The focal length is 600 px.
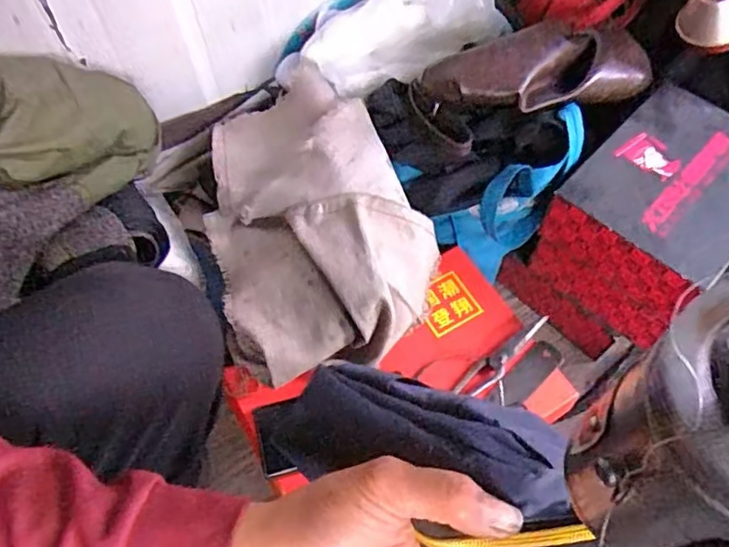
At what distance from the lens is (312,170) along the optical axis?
0.617 m

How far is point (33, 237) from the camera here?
50.1 centimetres

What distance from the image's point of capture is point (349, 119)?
2.012 ft

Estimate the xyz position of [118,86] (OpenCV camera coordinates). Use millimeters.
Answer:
(-241, -183, 575)

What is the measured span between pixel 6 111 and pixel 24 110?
1.5 cm

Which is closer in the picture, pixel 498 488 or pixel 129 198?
pixel 498 488

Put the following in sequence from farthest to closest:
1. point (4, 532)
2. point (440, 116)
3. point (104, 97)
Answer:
point (440, 116) → point (104, 97) → point (4, 532)

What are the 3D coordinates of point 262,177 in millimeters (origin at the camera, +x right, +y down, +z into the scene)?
(-111, -105, 643)

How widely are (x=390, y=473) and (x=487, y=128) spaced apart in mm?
435

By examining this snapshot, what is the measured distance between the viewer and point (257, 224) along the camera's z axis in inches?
25.24

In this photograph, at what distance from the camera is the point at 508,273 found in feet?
2.396

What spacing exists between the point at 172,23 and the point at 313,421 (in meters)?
0.451

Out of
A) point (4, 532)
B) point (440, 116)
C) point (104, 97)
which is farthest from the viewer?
point (440, 116)

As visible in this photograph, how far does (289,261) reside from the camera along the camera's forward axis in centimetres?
59.9

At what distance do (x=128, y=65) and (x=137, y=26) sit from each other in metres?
0.045

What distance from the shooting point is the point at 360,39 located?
0.667 metres

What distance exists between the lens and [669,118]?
1.972ft

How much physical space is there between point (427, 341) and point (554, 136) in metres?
0.241

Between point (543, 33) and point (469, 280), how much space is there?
0.855 ft

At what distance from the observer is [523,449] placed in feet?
0.942

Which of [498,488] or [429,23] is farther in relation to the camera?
[429,23]

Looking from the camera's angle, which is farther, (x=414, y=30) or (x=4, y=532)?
(x=414, y=30)

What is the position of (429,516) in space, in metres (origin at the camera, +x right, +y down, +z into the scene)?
(0.029, 0.108, 0.266)
